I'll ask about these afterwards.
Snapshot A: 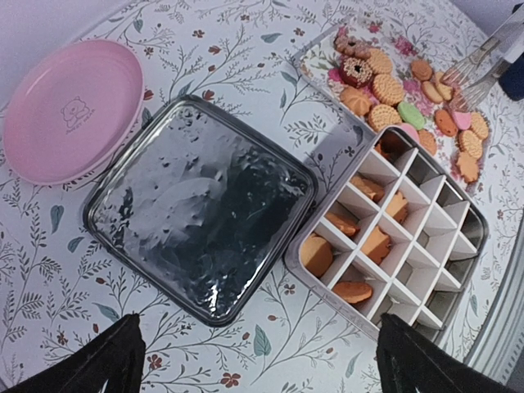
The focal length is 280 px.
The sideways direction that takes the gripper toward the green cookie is right.
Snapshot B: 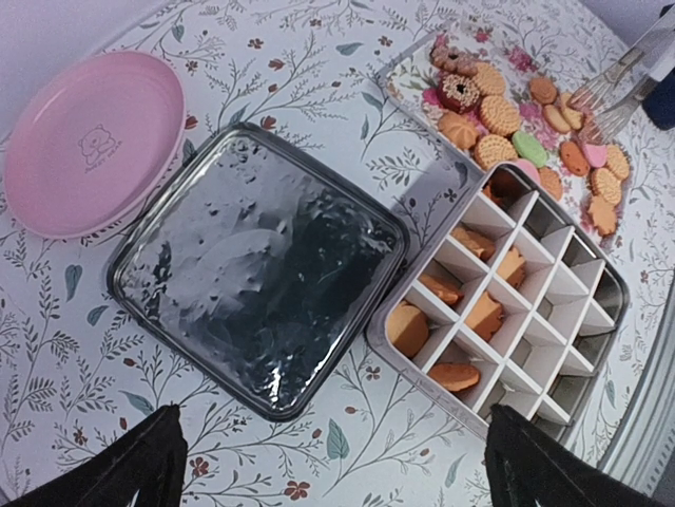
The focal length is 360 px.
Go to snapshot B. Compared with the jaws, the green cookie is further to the right in the image.
